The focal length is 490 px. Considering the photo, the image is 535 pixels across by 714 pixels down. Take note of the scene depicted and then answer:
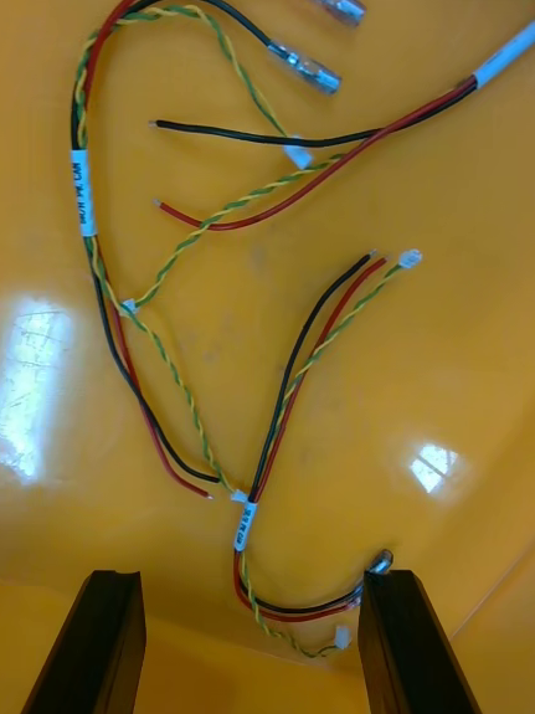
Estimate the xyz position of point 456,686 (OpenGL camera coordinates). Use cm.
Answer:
(3.0, -5.2, -7.9)

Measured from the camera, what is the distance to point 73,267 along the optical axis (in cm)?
15.0

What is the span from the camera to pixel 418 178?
147 mm

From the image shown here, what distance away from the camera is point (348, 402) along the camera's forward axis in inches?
6.89

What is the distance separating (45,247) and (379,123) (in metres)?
0.106

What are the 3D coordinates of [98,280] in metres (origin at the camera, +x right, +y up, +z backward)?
(-0.052, 0.024, -0.150)

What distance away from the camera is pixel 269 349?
0.541 feet

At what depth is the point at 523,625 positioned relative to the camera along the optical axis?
0.657 ft

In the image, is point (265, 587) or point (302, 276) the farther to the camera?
point (265, 587)

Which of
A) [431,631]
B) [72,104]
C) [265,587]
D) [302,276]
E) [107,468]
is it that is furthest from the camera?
[265,587]

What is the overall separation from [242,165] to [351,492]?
0.411 ft

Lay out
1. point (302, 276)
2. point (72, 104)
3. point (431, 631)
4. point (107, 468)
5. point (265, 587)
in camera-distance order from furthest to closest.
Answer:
point (265, 587), point (107, 468), point (302, 276), point (72, 104), point (431, 631)

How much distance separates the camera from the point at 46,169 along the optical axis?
138mm

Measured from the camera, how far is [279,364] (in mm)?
167

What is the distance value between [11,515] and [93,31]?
0.167 metres

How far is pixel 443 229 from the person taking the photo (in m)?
0.153

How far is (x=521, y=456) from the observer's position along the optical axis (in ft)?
0.622

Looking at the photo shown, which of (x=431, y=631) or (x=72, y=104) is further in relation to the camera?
(x=72, y=104)

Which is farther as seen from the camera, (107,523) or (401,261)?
(107,523)

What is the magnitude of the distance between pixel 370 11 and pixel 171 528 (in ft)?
0.602

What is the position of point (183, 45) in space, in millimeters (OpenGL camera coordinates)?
(-23, 84, -129)

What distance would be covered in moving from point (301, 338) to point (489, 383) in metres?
0.071

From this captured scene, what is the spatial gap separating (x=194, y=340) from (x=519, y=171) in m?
0.114
